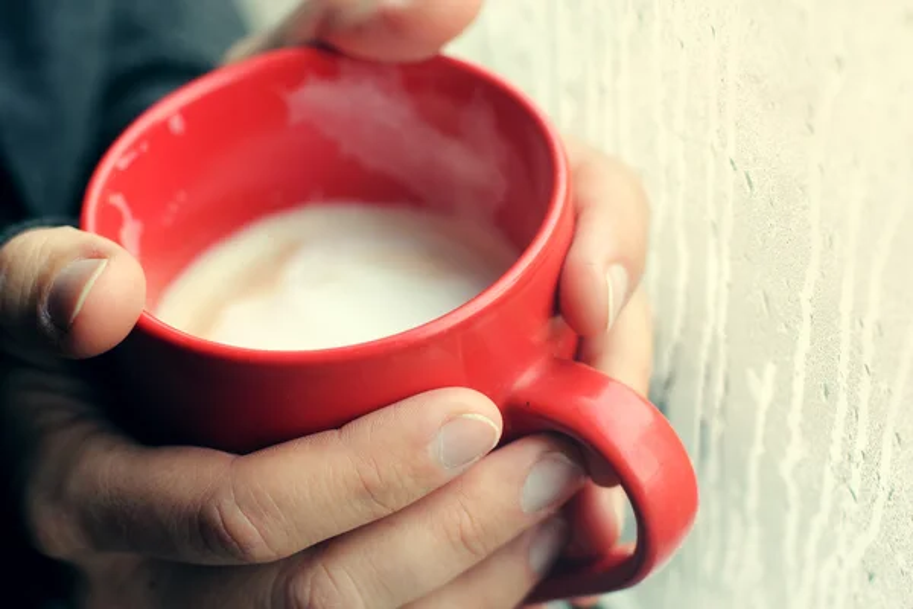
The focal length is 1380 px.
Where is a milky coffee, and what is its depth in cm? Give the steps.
Pixel: (332, 276)
Edge pixels: (159, 303), (515, 251)
Apparent size = √((515 - 159)² + (303 - 251)²) = 360 px
Actual size ≈ 8.1 cm
Depth = focal length × actual size / apparent size = 1380 × 8.1 / 360 = 31.1 cm
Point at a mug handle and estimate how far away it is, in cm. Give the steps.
Pixel: (629, 462)
Edge pixels: (571, 361), (650, 571)
Apparent size = √((650 - 571)² + (571 - 361)²) = 224 px
Actual size ≈ 4.1 cm
Depth = focal length × actual size / apparent size = 1380 × 4.1 / 224 = 25.3 cm
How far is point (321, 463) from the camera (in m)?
0.254
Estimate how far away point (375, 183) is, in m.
0.328
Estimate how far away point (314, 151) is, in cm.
32.3
